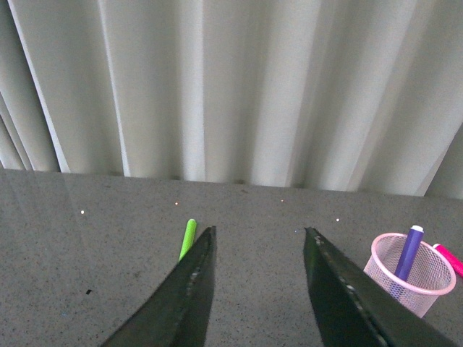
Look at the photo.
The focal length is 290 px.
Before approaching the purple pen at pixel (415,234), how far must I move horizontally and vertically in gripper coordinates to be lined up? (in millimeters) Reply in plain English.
The gripper should go 222 mm to the right and 171 mm down.
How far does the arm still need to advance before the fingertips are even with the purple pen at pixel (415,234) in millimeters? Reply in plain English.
196 mm along the approach axis.
